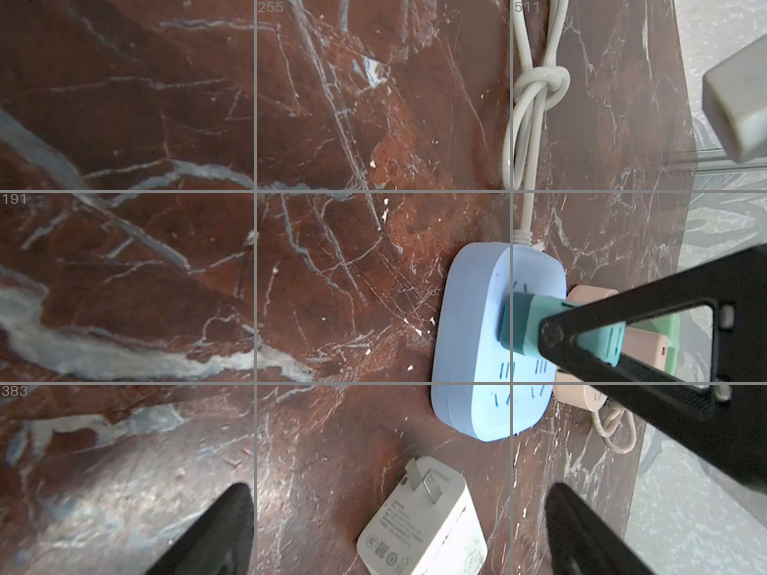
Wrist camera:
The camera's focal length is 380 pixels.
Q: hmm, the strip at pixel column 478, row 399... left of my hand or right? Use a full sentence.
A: The side of the gripper that the strip at pixel column 478, row 399 is on is the right.
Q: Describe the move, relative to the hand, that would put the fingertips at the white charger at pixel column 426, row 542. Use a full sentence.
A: Measured from the fingertips in the gripper frame, the white charger at pixel column 426, row 542 lies 0.012 metres to the right, 0.078 metres down and 0.040 metres forward.
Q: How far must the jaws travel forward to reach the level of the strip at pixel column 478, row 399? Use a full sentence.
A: The approach depth from the fingertips to the strip at pixel column 478, row 399 is about 0.083 metres.
